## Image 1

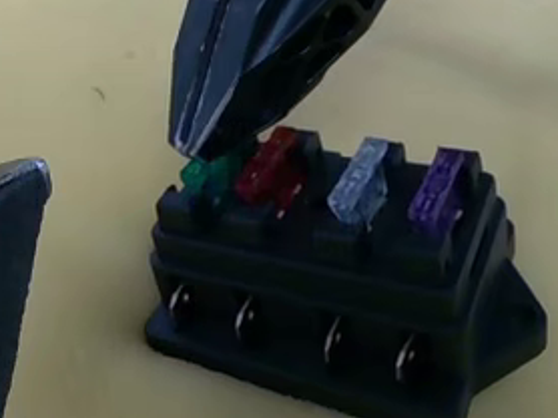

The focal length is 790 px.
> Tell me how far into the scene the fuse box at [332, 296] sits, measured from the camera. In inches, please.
about 5.7in
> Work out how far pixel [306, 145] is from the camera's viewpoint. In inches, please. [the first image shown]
about 5.9in
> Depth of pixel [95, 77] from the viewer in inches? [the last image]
about 8.3in
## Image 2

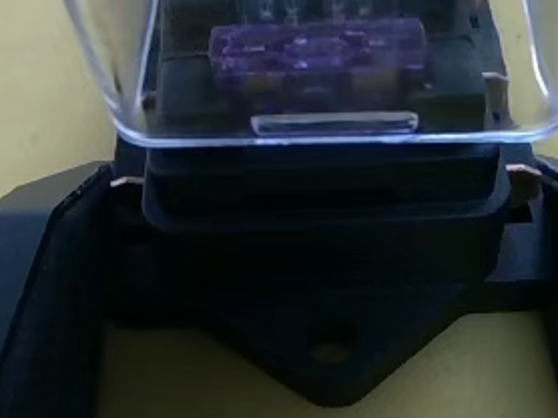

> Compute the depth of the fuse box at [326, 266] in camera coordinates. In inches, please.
about 3.2in
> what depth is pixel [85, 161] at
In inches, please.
about 4.4in
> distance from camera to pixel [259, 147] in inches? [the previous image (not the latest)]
about 6.1in
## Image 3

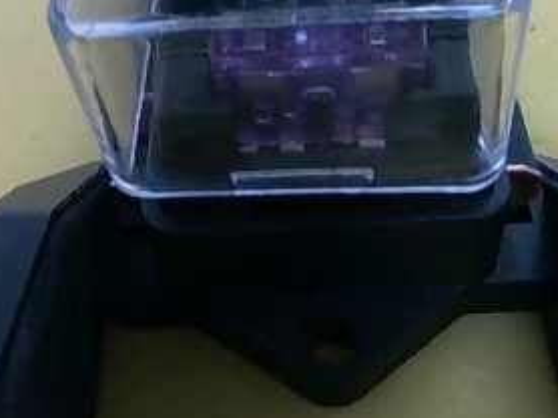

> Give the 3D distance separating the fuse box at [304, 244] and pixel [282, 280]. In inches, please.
about 0.2in
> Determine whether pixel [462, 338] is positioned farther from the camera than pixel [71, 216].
yes
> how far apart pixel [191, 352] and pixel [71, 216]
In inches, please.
about 1.1in
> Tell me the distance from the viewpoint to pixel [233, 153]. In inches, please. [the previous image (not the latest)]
about 3.0in
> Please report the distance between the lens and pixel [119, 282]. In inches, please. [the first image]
about 6.5in
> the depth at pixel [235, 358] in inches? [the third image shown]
about 3.8in
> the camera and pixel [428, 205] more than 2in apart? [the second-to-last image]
yes
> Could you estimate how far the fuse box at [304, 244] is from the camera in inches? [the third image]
about 3.1in
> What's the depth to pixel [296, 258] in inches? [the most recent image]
about 3.2in
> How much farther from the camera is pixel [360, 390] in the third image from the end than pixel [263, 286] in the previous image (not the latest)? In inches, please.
2.5in
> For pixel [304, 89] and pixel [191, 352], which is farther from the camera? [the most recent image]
pixel [191, 352]
